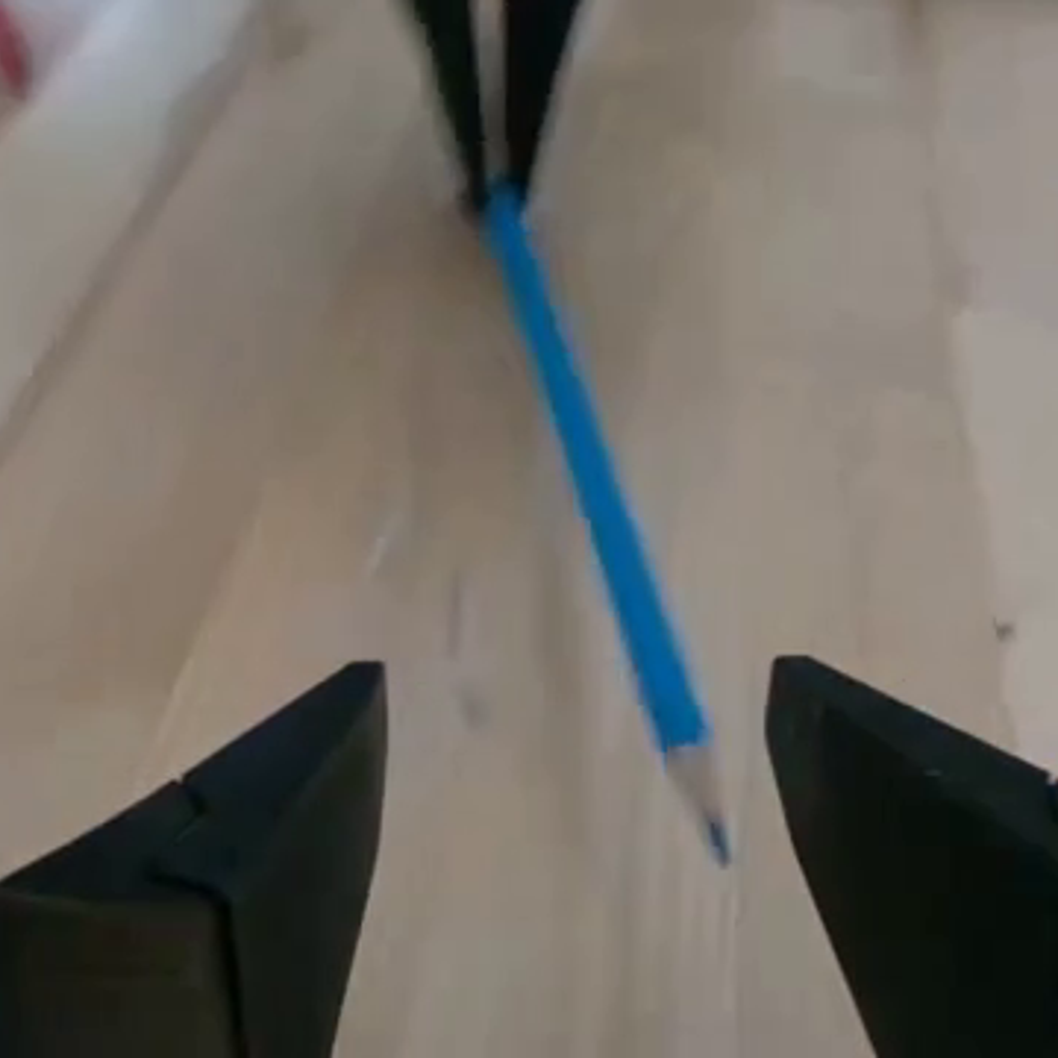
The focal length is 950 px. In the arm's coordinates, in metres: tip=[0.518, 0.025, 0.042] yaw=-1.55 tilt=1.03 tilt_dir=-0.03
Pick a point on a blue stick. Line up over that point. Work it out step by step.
Blue stick: at (686, 759)
Where the gripper would land: (529, 841)
Offset right in the picture ≈ 0.023 m
Offset up in the picture ≈ 0.011 m
Picture right, in the arm's axes = (cos(yaw), sin(yaw)) = (cos(-1.55), sin(-1.55)) = (0.021, -1.000)
Picture up, in the arm's axes = (-sin(yaw), cos(yaw)) = (1.000, 0.021)
Move = offset right × picture right + offset up × picture up = 0.023 × (0.021, -1.000) + 0.011 × (1.000, 0.021) = (0.011, -0.023) m
Goal = tip + move = (0.518, 0.025) + (0.011, -0.023) = (0.529, 0.002) m
Distance to move = √(0.011² + (-0.023)²) = 0.025 m
Lined up already (within 0.02 m)? 0.025 ≥ 0.02, so no
